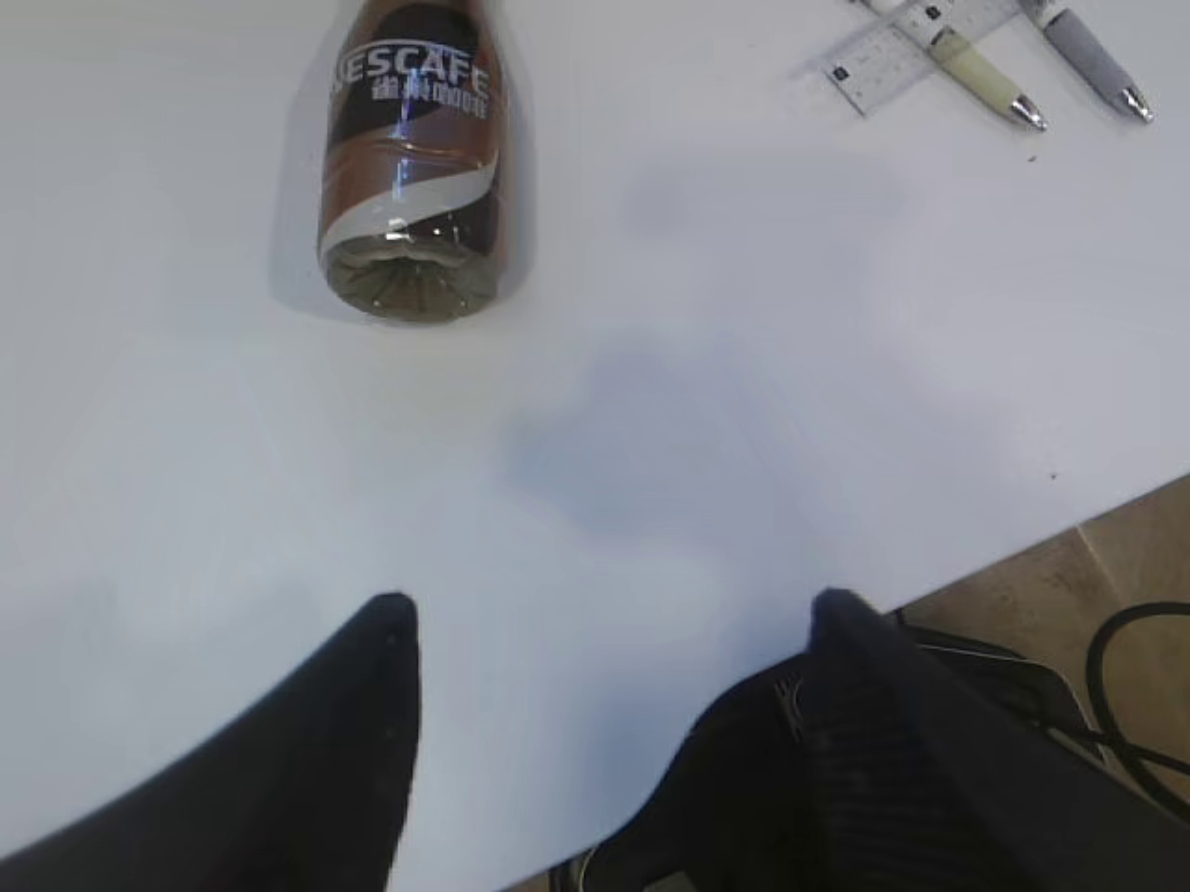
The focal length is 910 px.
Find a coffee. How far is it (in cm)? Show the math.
Location: (411, 157)
Opposite edges: (326, 153), (500, 165)
Apparent size = sqrt((500 - 326)^2 + (165 - 153)^2) = 174 px
Actual size: about 5.2 cm
Depth = focal length * actual size / apparent size = 910 * 5.2 / 174 = 27.2 cm
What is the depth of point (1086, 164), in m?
0.36
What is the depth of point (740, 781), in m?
0.29
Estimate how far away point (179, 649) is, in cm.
28.4
